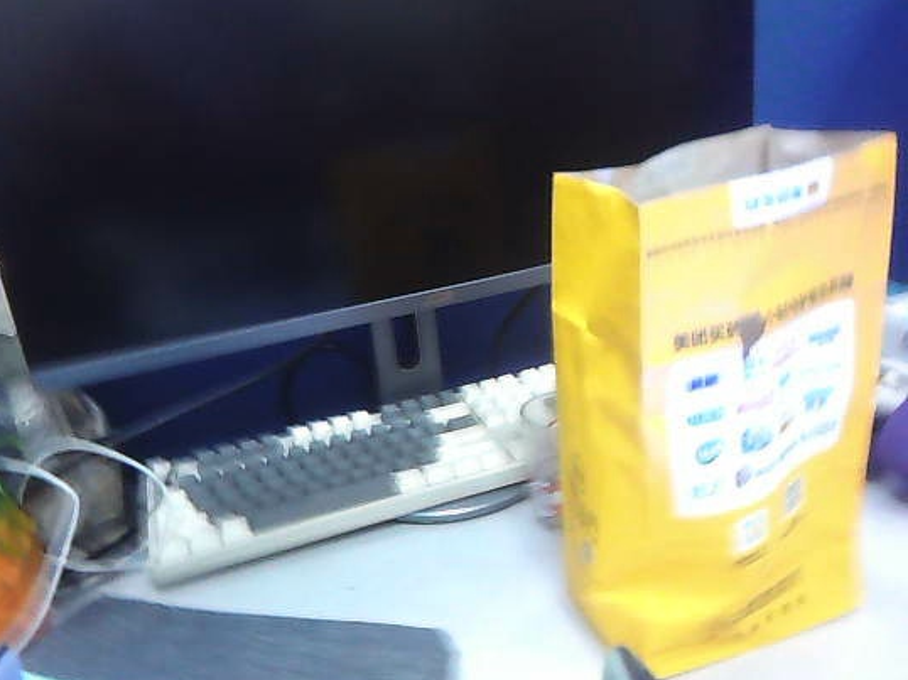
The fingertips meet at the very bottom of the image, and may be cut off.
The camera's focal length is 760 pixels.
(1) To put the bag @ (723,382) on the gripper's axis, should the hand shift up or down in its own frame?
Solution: Go down.
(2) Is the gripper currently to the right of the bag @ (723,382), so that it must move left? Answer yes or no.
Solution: No.
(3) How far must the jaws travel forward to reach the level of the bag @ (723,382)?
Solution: The bag @ (723,382): 25.2 cm.
